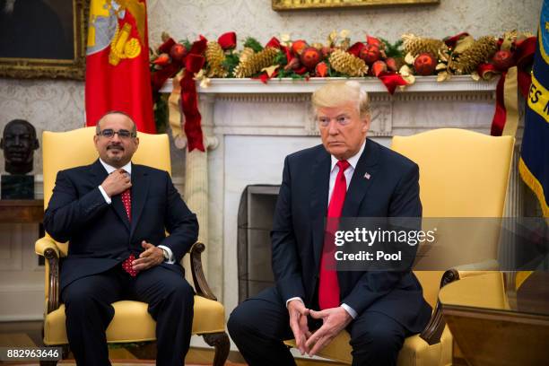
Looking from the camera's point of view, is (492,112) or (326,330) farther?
(492,112)

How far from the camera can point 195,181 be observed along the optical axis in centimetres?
457

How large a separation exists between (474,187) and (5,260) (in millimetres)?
3304

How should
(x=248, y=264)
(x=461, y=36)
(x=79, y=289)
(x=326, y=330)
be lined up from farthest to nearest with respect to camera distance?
1. (x=248, y=264)
2. (x=461, y=36)
3. (x=79, y=289)
4. (x=326, y=330)

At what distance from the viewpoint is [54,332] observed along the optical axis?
302 cm

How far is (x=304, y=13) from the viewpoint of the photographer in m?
4.68

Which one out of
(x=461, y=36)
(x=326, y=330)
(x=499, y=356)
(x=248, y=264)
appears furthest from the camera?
(x=248, y=264)

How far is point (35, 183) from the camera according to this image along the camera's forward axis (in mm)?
4758

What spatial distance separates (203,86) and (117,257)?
4.73ft

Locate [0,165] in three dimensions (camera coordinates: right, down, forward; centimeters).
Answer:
(-189, -12, 493)

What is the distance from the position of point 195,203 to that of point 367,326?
2.23m

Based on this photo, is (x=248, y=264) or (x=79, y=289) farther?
(x=248, y=264)

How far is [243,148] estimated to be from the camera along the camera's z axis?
4.66 meters

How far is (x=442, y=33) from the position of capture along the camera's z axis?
4.41m

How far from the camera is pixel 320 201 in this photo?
2.80 meters

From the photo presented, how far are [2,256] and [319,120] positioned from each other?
3099 millimetres

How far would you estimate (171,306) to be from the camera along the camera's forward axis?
3.08 meters

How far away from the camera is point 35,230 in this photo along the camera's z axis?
16.3ft

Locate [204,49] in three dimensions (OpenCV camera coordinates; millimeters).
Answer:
(-426, -817, 4379)

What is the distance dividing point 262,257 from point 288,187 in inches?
72.7

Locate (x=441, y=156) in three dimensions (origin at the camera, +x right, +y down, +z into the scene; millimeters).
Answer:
(795, -126, 3391)

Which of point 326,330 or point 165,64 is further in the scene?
point 165,64

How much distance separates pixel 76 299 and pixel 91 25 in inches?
81.1
